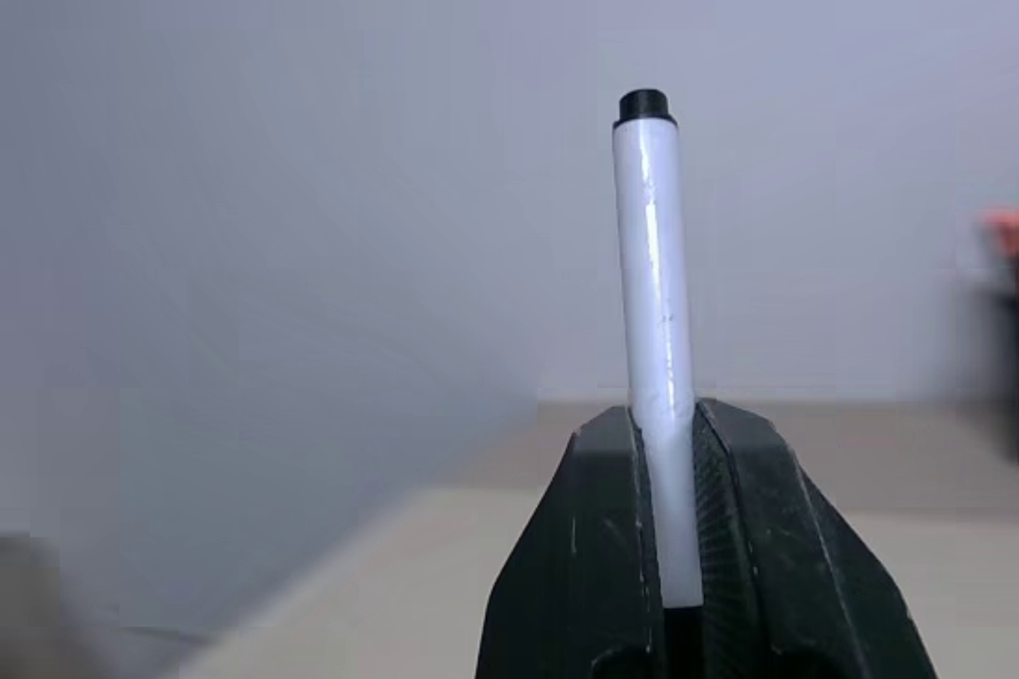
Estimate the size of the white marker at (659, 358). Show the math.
Actual size ≈ 6.7 cm
Endpoints: (643, 112), (677, 607)
Size in the image = √((677 − 643)² + (607 − 112)²) = 496 px
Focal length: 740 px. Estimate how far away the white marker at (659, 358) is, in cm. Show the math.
Depth = focal length × actual size ÷ size in the image = 740 × 6.7 ÷ 496 = 10.0 cm
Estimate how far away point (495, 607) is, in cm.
6.4
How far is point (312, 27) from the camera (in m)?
0.77
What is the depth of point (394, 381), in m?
0.88
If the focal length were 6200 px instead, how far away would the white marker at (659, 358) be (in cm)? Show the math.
Depth = focal length × actual size ÷ size in the image = 6200 × 6.7 ÷ 496 = 83.8 cm
